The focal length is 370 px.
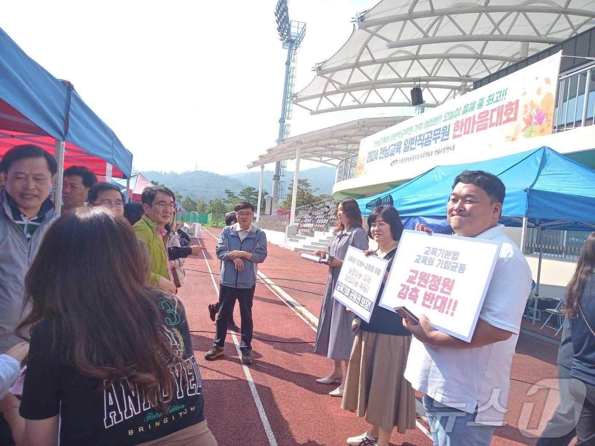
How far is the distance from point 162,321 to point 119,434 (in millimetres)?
354

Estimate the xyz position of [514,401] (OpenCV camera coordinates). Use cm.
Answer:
(243, 200, 412)

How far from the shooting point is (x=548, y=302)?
27.9 feet

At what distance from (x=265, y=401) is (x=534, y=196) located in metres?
3.95

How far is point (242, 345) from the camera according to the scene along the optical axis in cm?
479

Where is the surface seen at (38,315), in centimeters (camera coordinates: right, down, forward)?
(-83, 30, 118)

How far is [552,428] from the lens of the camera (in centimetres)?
234

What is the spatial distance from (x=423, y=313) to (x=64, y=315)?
1.63m

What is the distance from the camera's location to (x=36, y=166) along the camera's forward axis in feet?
7.86

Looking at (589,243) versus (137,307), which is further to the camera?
(589,243)

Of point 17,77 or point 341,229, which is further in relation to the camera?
point 341,229

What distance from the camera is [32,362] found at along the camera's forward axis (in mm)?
1082

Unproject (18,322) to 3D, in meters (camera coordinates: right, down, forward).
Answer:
(-1.58, 0.56, 2.08)

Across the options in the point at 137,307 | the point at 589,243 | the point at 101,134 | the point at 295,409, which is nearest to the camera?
the point at 137,307

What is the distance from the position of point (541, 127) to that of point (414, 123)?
5376mm

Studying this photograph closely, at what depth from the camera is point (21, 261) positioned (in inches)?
85.6

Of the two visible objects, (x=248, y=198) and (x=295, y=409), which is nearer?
(x=295, y=409)

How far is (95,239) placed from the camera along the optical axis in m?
1.21

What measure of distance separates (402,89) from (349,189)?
5.17m

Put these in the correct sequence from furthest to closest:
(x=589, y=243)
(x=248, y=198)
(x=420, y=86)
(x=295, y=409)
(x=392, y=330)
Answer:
(x=248, y=198) > (x=420, y=86) > (x=295, y=409) > (x=392, y=330) > (x=589, y=243)

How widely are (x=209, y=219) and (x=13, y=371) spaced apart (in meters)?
59.9

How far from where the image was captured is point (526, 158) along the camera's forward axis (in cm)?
578

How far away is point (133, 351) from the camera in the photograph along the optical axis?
3.80 ft
